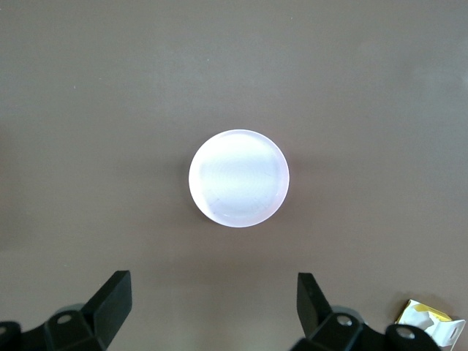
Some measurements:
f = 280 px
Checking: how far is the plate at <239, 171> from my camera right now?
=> 535 millimeters
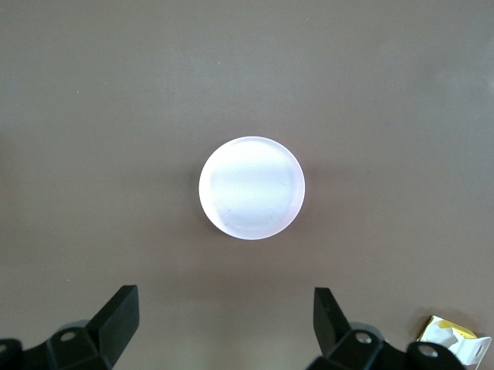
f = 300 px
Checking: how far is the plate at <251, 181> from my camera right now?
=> 535 millimeters
